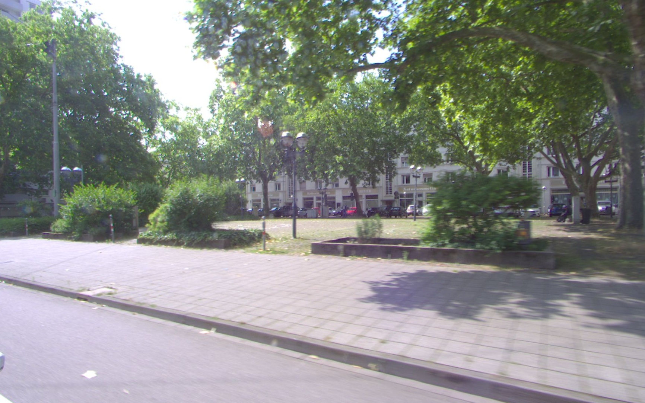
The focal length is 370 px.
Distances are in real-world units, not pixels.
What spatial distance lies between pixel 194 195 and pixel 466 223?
910 cm

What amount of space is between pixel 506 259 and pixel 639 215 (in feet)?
36.4

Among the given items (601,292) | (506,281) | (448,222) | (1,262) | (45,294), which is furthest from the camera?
(1,262)

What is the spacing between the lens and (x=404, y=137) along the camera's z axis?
44948 mm

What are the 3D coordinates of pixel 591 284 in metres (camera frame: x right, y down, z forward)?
(4.50, 1.33, 6.00)

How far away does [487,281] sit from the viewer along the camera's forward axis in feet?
21.1

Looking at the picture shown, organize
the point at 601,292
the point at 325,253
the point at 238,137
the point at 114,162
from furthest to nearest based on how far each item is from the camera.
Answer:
the point at 238,137 > the point at 114,162 > the point at 325,253 > the point at 601,292

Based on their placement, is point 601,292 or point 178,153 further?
point 178,153

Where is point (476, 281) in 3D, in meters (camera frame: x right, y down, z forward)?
(2.76, 1.37, 6.44)

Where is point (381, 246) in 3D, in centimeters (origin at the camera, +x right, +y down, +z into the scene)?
(147, 106, 897)

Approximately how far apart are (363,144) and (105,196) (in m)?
27.6

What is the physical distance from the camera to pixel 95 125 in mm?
35238

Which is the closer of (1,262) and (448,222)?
(448,222)

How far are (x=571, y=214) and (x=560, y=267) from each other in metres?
20.9

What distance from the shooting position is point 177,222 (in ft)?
45.4

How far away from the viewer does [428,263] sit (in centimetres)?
820

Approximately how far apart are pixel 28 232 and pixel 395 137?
119 feet

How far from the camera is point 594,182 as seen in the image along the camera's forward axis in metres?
27.0

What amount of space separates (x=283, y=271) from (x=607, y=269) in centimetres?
629

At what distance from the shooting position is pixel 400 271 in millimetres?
7548

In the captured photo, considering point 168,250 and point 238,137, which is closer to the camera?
point 168,250

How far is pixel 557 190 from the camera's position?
5568 centimetres

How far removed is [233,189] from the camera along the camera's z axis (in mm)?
36325
